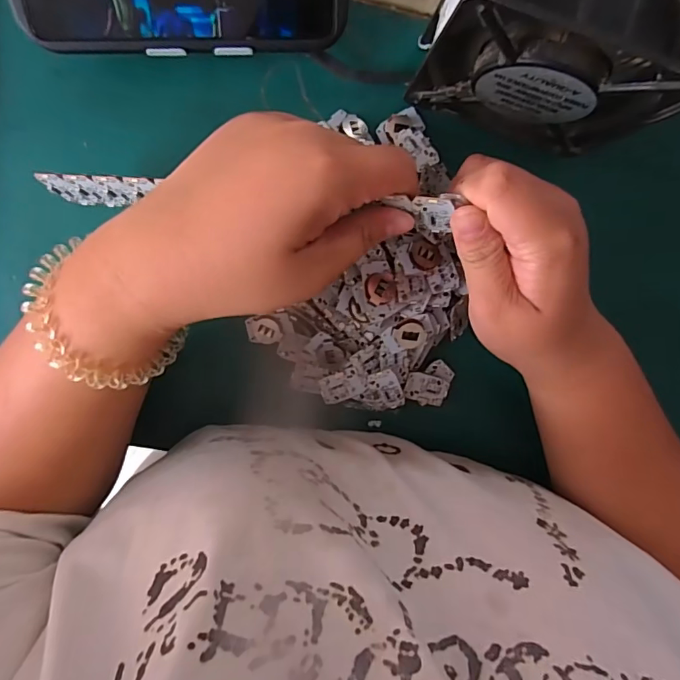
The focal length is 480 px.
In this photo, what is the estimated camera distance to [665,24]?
7.82 inches

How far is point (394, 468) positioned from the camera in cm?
26.5

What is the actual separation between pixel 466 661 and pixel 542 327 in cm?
13.6

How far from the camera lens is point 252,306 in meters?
0.188

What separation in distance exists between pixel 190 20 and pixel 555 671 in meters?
0.341

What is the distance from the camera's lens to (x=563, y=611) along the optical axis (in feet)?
0.647

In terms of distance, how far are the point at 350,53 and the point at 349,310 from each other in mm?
163

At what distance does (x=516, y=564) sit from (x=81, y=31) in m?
0.343

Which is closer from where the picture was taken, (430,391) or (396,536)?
(396,536)

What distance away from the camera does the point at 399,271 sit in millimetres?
273

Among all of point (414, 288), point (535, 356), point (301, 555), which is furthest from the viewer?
point (414, 288)

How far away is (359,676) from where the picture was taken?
0.175m

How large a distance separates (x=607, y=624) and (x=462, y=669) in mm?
61

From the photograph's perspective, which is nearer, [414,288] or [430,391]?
[414,288]

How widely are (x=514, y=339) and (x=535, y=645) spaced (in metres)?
0.120

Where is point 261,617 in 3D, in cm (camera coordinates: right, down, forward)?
(-2.8, 9.7, 17.7)

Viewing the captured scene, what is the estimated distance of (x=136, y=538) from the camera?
200mm

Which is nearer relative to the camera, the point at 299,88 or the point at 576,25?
the point at 576,25

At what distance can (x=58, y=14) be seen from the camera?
24.3 centimetres

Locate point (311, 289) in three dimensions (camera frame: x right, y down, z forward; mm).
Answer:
(-11, -21, 192)

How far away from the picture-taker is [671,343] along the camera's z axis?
41.6 cm

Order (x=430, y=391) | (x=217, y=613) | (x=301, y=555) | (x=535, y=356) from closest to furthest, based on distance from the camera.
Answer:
(x=217, y=613)
(x=301, y=555)
(x=535, y=356)
(x=430, y=391)

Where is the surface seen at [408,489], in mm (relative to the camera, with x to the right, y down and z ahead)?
(35, 76, 253)
